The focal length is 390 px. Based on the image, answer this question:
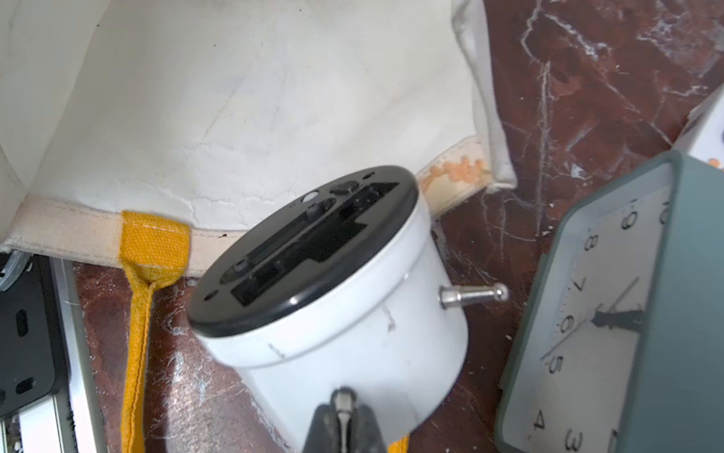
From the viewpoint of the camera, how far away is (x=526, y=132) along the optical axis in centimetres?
29.8

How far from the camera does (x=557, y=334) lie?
0.233 meters

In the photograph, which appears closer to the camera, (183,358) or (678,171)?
(678,171)

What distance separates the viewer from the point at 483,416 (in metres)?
0.240

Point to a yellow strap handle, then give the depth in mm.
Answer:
[138, 359], 228 mm

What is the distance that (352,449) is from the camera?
85 millimetres

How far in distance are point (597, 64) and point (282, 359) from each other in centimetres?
33.8

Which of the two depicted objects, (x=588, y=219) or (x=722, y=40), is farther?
(x=722, y=40)

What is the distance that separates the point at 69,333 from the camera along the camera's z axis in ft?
0.793

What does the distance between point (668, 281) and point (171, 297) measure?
0.848ft

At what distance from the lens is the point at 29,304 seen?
0.237m

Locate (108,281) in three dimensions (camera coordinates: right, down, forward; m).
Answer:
(-0.168, 0.033, 0.254)

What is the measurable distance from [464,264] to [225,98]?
0.629 ft

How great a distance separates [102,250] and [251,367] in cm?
15.7

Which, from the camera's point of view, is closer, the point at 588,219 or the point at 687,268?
the point at 687,268

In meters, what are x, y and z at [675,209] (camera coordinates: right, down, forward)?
(0.128, -0.007, 0.169)

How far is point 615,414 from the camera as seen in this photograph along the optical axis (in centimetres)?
16.7

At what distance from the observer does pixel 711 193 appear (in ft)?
0.566
